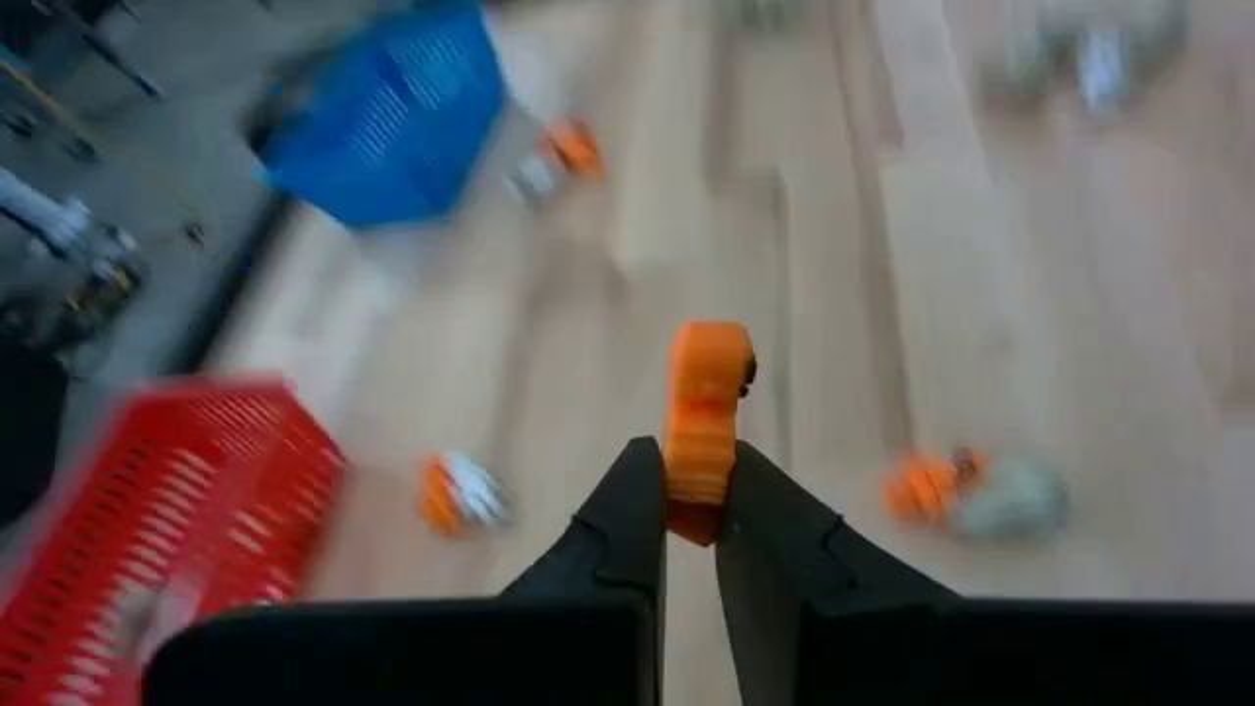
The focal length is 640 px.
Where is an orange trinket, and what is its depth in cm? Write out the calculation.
Position in the image: (708, 393)
Edges: (694, 541), (716, 323)
Apparent size = √((716 − 694)² + (541 − 323)²) = 219 px
True size ≈ 3.2 cm
Distance = focal length × true size / apparent size = 640 × 3.2 / 219 = 9.4 cm
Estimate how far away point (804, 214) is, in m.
0.295
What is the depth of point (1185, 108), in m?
0.254
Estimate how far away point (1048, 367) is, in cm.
21.8
